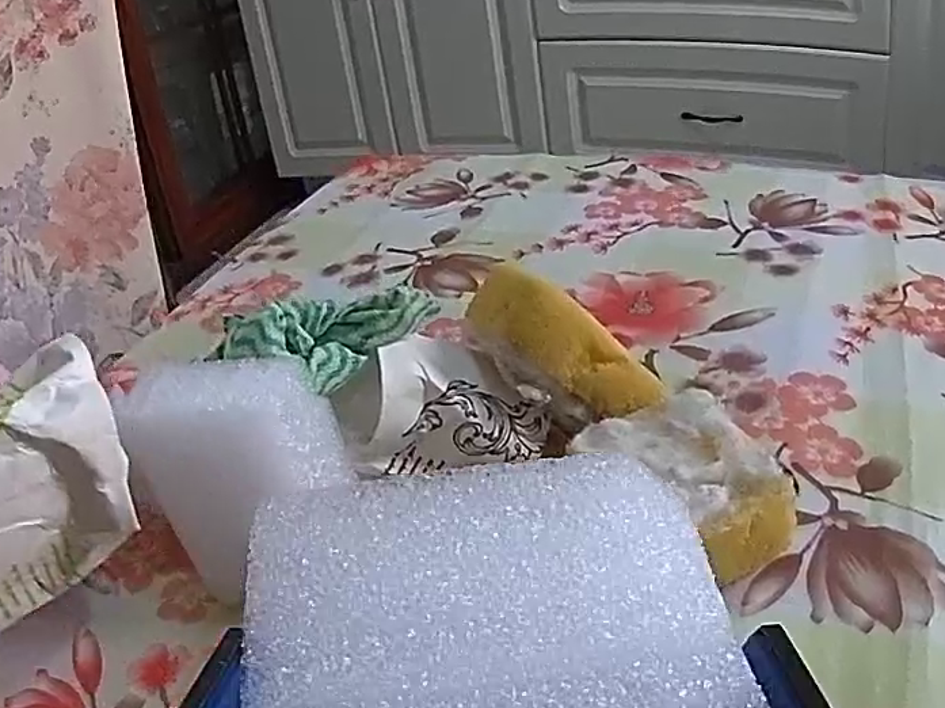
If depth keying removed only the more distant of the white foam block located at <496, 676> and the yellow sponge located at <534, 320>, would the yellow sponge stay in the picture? No
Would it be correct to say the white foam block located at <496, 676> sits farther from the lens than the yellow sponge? No
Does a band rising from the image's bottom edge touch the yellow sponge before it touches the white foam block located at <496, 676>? No
